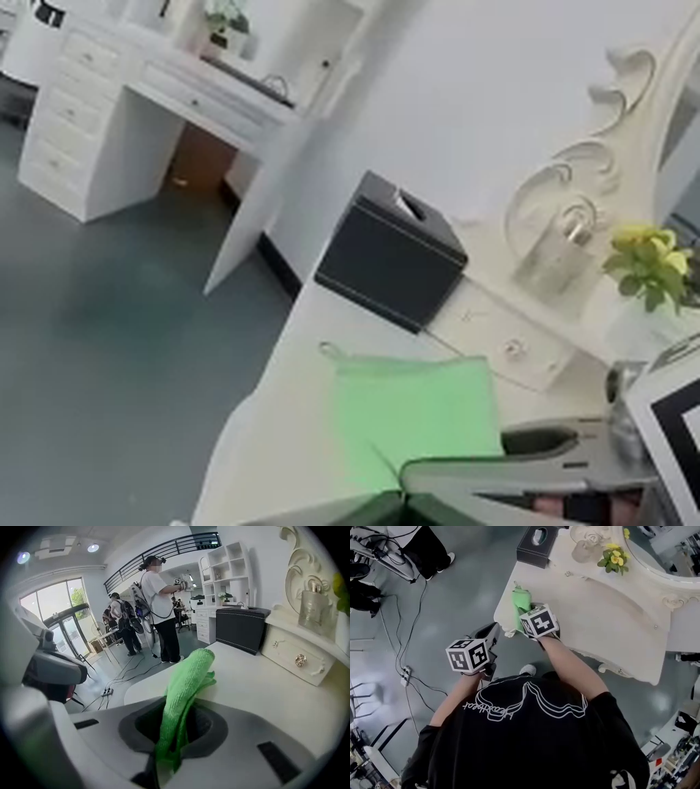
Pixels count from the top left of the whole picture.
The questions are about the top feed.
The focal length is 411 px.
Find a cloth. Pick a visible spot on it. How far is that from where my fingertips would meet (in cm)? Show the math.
Where the fingertips would meet: at (420, 483), depth: about 11.0 cm
Cloth: at (422, 412), depth: about 22.3 cm
Ahead = object depth - fingertip depth = 22.3 - 11.0 = 11.3 cm
Right of the fingertips: about 0.9 cm
Down from the fingertips: about 1.3 cm
Distance = sqrt(ahead^2 + right^2 + down^2) = sqrt(11.3^2 + 0.9^2 + 1.3^2) = 11.4 cm
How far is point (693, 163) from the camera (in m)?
2.64
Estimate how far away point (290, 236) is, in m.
1.92
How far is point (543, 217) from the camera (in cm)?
49.5
